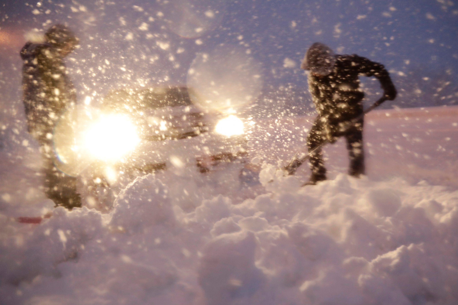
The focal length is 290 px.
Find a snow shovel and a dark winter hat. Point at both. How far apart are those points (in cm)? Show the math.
Snow shovel: at (306, 155), depth ≈ 285.9 cm
Dark winter hat: at (319, 59), depth ≈ 258.4 cm
Difference across the image ≈ 87.0 cm
Depth difference = 285.9 − 258.4 = 27.5 cm
Total distance = √(difference across the image² + depth difference²) = √(87.0² + 27.5²) = 91.2 cm
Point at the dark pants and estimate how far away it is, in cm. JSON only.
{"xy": [57, 180], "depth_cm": 272.7}
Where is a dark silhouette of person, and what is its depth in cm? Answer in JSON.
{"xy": [49, 105], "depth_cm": 264.3}
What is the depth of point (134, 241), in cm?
154.2
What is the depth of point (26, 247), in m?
1.509
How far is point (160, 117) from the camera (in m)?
3.389
